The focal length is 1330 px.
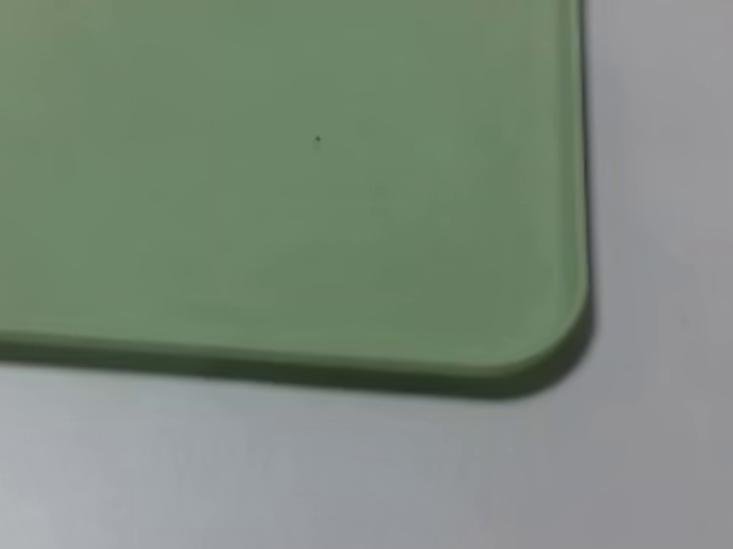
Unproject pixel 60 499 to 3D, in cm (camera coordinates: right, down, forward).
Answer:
(-8.6, 6.3, 36.9)

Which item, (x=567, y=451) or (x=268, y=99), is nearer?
(x=567, y=451)

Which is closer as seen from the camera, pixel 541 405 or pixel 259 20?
pixel 541 405

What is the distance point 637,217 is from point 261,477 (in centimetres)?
14.9

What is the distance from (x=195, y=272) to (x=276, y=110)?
2.71 inches

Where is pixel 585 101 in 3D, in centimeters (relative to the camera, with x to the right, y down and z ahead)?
(7.3, -5.8, 45.5)

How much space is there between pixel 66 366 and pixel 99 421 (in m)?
0.021

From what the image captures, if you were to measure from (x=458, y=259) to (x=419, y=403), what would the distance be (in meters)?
0.051

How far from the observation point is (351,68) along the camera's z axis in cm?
45.5

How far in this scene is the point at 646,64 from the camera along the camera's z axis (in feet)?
1.527

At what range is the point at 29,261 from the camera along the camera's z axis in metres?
0.407

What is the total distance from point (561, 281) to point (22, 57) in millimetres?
197

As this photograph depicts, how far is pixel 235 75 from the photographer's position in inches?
17.76

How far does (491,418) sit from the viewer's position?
39.0cm

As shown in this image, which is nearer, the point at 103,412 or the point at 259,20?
the point at 103,412

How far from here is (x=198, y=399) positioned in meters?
0.388

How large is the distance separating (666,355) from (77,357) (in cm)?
17.5

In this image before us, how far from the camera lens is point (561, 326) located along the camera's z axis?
1.314 ft

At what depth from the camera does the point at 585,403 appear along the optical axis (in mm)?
395

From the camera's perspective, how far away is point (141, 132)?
43.6cm

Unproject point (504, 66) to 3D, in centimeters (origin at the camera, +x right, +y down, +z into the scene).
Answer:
(4.7, -7.1, 45.9)
